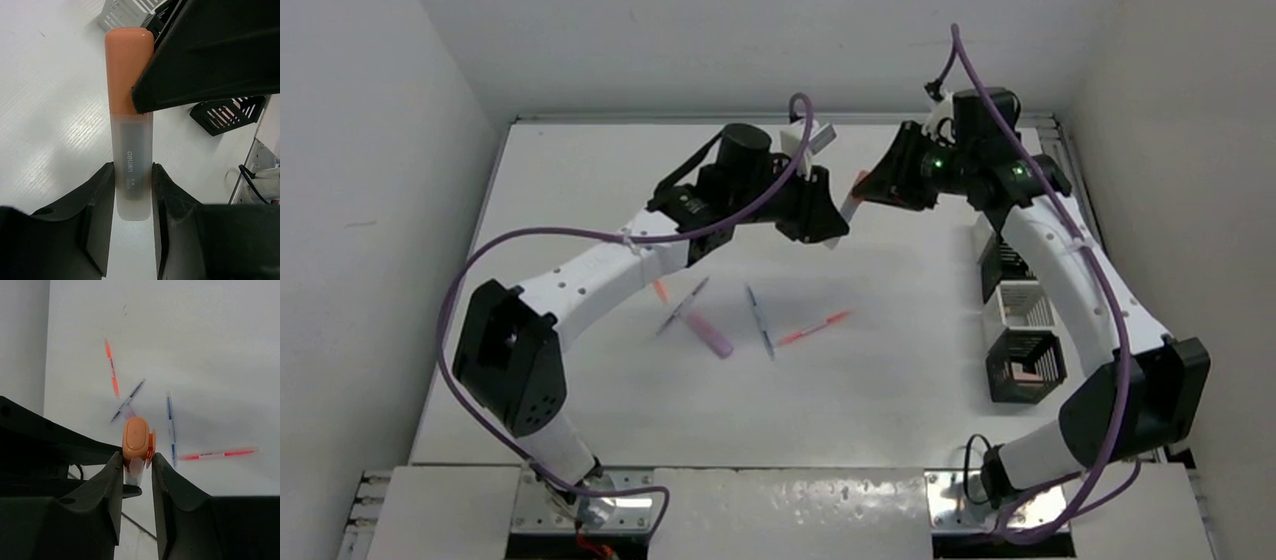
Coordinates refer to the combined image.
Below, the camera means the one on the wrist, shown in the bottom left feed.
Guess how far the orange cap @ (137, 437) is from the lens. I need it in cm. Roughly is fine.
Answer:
13 centimeters
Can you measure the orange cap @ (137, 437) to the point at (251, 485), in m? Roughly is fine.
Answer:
0.31 meters
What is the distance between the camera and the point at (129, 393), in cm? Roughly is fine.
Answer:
52 centimeters
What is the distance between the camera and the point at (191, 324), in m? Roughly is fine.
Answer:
0.41 meters
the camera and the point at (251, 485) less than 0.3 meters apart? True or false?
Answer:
False
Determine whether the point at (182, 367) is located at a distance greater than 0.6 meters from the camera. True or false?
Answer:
False
